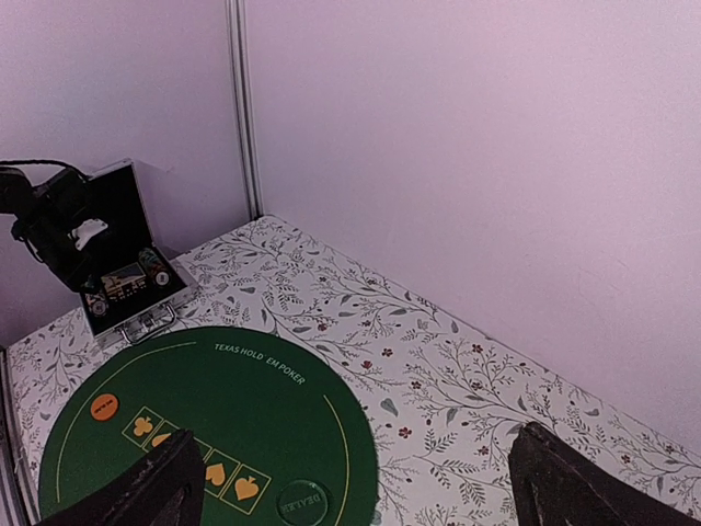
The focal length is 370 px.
| depth order pixel (380, 208) vs pixel (498, 68) - farther | Pixel (380, 208) |
| estimated depth of pixel (658, 233) | 329 mm |
| which nearer pixel (451, 446) or pixel (558, 478) | Pixel (558, 478) |
